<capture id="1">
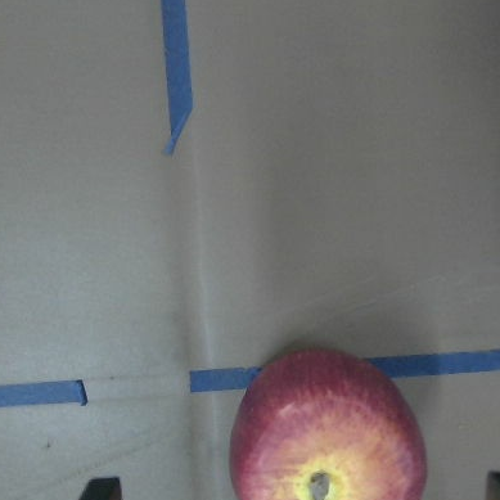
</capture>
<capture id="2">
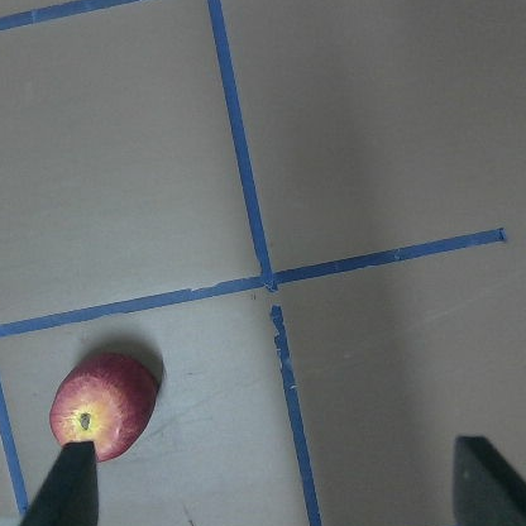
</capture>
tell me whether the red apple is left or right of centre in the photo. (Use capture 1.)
Right
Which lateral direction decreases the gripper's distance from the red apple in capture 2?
Left
